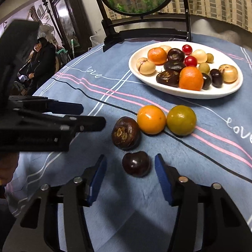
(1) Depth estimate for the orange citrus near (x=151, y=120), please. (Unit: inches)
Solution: Somewhere near 5.5 inches.
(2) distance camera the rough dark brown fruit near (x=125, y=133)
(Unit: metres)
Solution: It's about 0.143 metres away.
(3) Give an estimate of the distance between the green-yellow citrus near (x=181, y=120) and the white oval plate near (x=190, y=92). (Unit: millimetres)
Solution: It comes to 47 millimetres.
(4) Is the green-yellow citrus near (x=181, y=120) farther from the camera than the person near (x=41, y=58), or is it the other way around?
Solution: The more distant is the person.
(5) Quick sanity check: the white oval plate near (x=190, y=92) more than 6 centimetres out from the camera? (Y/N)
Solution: Y
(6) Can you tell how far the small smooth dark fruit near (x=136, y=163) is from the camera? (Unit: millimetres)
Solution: It's 120 millimetres away.
